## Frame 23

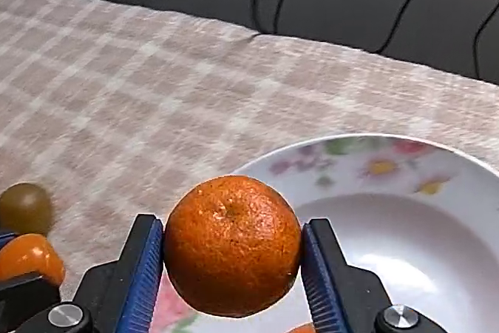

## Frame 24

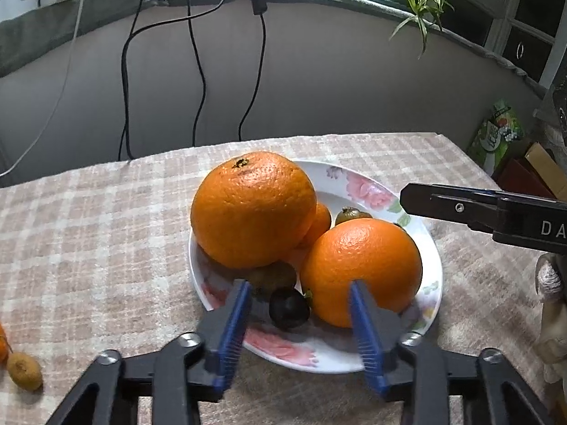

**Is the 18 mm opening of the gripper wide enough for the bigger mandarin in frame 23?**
No

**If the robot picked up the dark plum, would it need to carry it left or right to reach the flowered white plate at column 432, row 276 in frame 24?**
Right

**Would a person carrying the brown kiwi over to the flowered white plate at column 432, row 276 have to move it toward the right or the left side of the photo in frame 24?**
Right

